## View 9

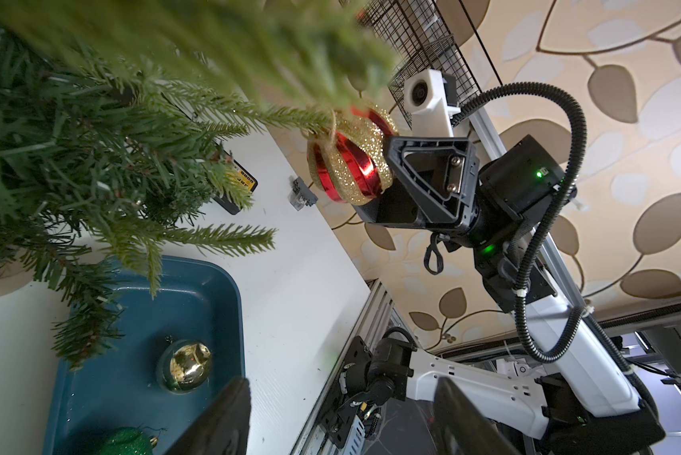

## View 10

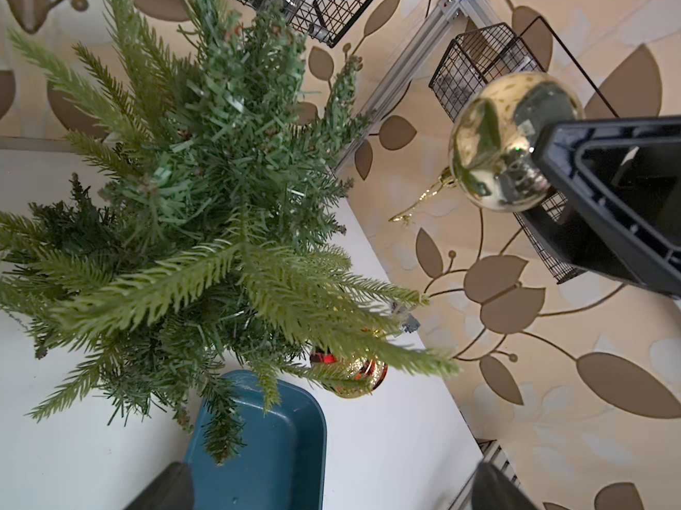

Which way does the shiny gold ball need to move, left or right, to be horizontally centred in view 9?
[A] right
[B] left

A

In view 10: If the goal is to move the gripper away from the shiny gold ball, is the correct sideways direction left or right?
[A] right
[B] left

B

